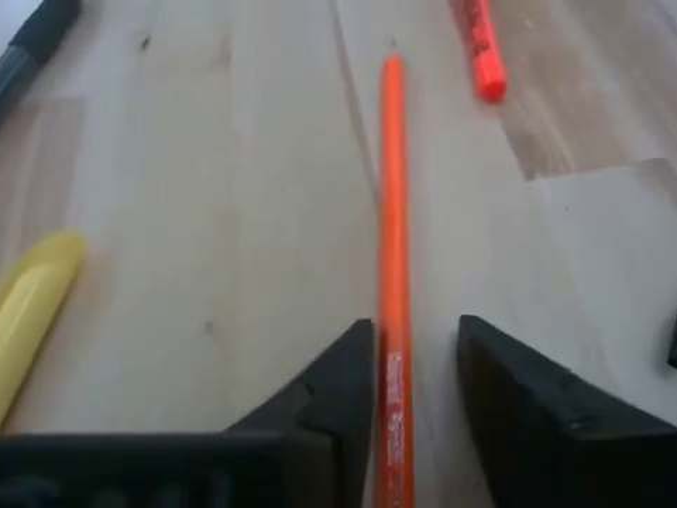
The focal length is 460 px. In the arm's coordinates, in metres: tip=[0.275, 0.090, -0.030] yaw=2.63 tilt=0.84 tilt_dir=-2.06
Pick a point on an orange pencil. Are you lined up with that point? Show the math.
Orange pencil: pixel (392, 212)
Spot straight below the gripper: (415, 334)
Error right in the image ~ -0.005 m
Error up in the image ~ 0.027 m
Image right, in the arm's axes = (cos(yaw), sin(yaw)) = (cos(2.63), sin(2.63)) = (-0.872, 0.490)
Image up, in the arm's axes = (-sin(yaw), cos(yaw)) = (-0.490, -0.872)
Move = error right * image right + error up * image up = -0.005 * (-0.872, 0.490) + 0.027 * (-0.490, -0.872) = (-0.009, -0.026) m
New position = tip + move = (0.275, 0.090) + (-0.009, -0.026) = (0.266, 0.064) m
Length of the move = sqrt((-0.009)**2 + (-0.026)**2) = 0.028 m
Lined up (within 0.02 m)? 0.028 >= 0.02, so no
